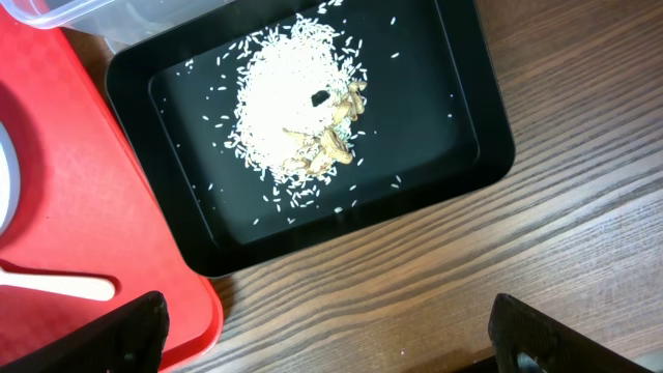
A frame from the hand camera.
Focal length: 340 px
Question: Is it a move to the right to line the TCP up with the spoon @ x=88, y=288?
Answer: No

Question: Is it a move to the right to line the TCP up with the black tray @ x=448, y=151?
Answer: Yes

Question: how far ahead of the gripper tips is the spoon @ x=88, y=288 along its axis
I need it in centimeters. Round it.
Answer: 17 cm

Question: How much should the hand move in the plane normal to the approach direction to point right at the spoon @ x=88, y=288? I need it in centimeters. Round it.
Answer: Left by 23 cm, down by 15 cm

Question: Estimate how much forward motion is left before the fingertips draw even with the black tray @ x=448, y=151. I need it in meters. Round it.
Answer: 0.20 m

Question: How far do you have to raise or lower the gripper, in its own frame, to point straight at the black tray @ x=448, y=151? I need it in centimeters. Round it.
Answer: Down by 2 cm

